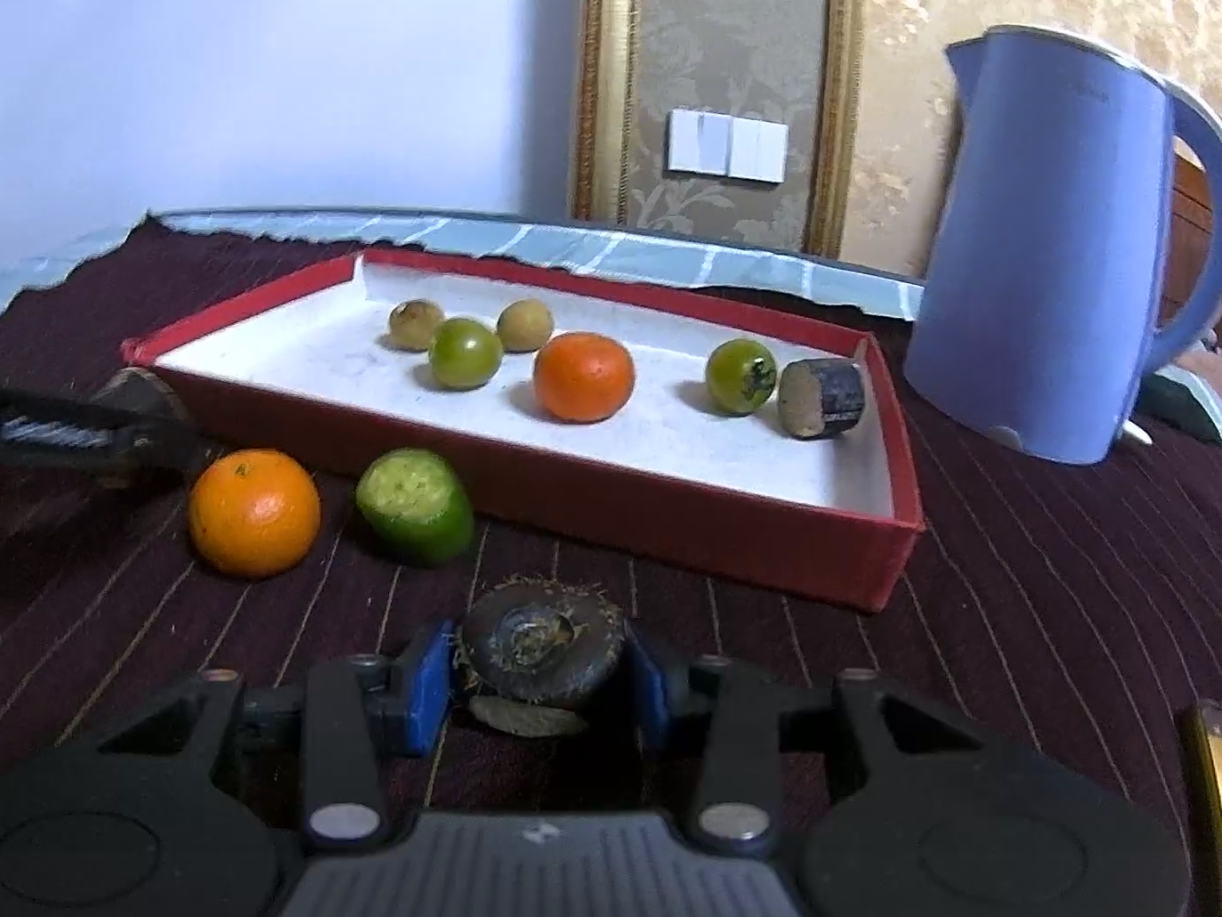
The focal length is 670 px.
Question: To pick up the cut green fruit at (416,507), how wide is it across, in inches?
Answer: 1.2 inches

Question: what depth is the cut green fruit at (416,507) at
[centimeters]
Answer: 19.1 centimeters

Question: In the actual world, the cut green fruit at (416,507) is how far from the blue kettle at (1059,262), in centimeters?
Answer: 32.4 centimeters

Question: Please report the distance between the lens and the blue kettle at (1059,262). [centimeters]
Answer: 24.7 centimeters

